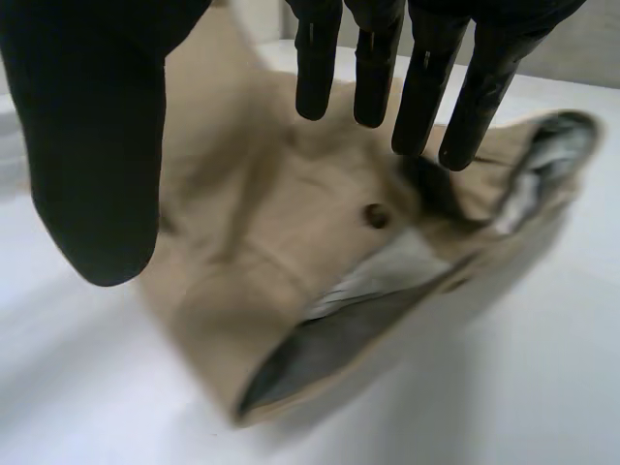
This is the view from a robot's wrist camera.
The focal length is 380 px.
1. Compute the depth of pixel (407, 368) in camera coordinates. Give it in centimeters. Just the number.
18.9
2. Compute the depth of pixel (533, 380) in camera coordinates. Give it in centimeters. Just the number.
17.7
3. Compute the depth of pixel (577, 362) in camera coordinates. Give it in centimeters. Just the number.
18.2
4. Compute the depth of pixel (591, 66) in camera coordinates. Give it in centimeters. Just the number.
61.2
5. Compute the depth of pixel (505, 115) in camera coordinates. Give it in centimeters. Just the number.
49.5
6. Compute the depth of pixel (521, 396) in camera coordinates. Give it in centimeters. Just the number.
17.3
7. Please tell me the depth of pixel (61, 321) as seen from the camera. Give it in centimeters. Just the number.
23.0
